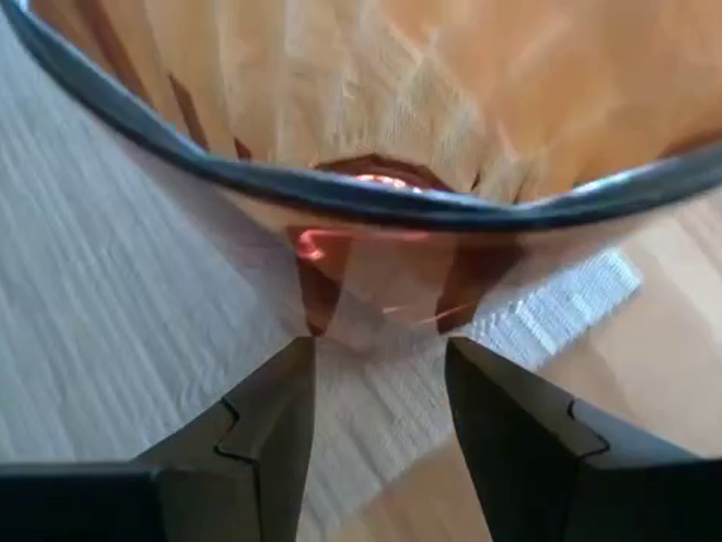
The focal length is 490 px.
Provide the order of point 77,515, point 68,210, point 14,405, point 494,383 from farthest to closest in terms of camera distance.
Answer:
point 68,210
point 14,405
point 494,383
point 77,515

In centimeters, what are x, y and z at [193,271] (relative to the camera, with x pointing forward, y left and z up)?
(14.9, 5.2, 0.0)

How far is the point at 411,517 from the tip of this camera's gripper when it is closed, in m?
0.052

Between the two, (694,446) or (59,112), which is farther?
(59,112)

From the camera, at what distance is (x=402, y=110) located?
0.163m

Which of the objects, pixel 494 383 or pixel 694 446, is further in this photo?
pixel 694 446

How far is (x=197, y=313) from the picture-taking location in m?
0.144

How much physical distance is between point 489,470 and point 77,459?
0.360 ft

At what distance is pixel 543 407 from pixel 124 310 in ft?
0.397

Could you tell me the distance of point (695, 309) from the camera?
0.513 feet

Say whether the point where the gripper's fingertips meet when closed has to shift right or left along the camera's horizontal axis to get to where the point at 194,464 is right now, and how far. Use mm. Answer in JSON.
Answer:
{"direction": "left", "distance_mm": 25}

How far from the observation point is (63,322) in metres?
0.140

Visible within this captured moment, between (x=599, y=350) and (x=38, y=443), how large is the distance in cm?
16.3

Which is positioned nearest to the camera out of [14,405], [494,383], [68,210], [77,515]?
[77,515]

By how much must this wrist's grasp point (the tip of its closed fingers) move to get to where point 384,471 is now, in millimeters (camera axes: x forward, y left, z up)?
(24, 0, -36)

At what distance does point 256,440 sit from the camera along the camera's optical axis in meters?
0.061

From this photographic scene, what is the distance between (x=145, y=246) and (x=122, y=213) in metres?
0.015

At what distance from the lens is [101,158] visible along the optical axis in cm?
16.0

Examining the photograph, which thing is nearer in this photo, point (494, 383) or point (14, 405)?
point (494, 383)

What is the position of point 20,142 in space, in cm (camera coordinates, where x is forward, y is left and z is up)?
(16.1, 11.7, 4.4)

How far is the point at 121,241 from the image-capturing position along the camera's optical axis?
5.93 inches

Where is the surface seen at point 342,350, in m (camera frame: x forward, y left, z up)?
(0.144, 0.006, -0.023)

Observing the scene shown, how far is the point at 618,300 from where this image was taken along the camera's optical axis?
0.511 ft

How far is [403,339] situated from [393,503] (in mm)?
44

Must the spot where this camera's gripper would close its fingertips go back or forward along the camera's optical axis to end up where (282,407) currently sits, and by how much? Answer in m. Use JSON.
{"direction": "back", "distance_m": 0.039}

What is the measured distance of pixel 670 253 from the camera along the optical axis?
0.163m

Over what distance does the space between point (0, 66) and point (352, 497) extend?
192 millimetres
